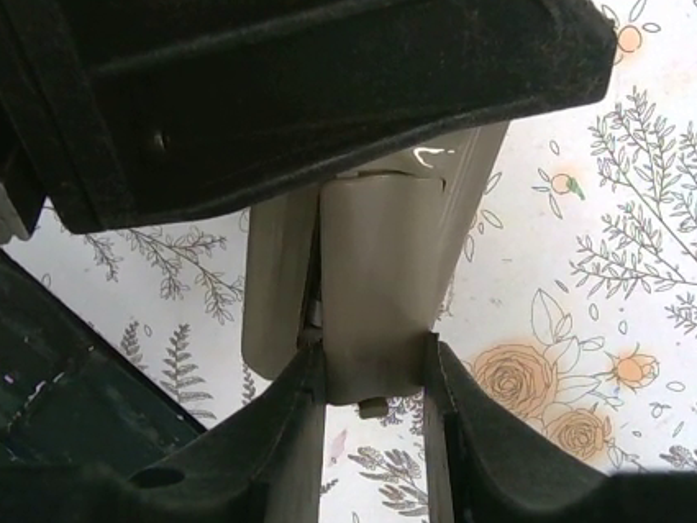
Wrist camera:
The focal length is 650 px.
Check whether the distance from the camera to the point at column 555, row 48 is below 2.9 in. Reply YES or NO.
NO

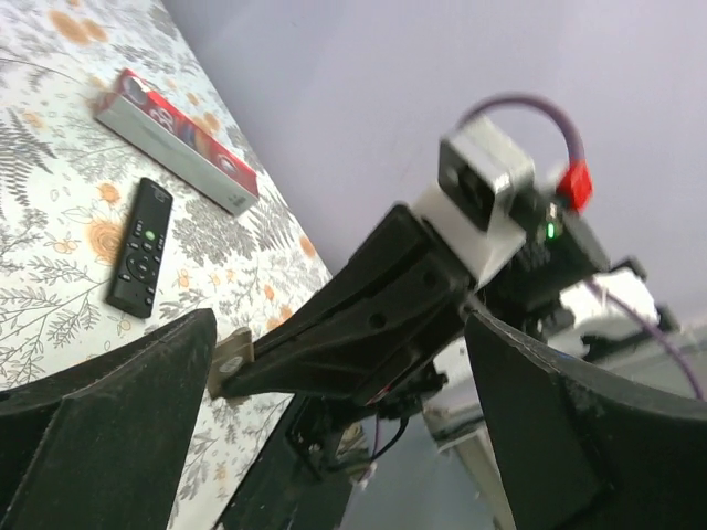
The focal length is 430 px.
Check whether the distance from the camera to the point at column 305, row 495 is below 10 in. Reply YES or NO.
NO

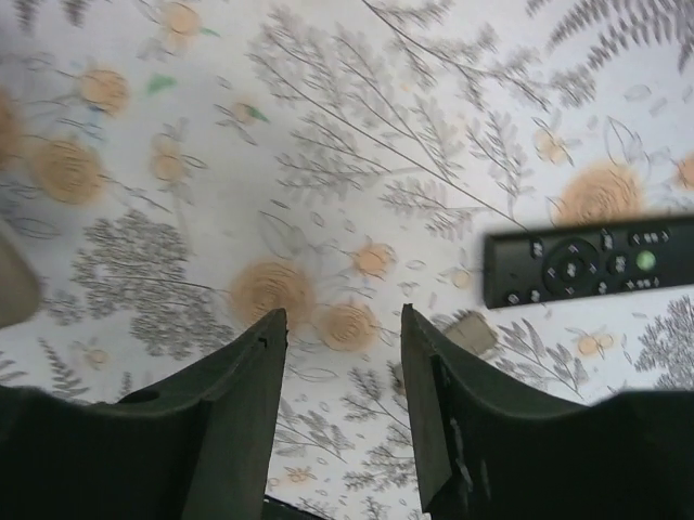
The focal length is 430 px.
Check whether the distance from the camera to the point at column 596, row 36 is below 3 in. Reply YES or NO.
NO

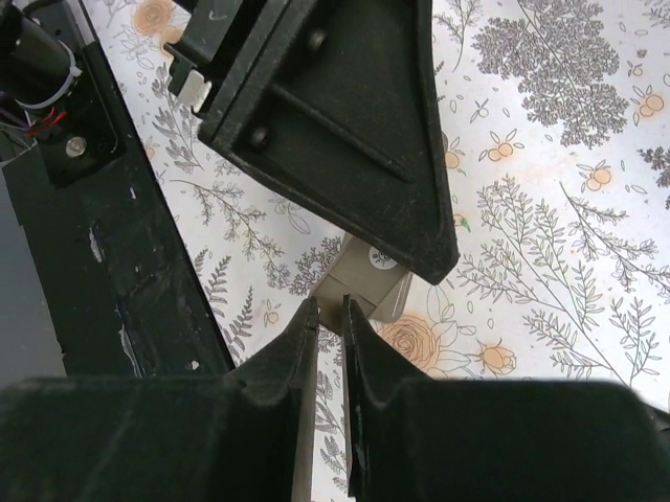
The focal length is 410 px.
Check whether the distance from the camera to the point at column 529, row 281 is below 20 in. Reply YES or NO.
YES

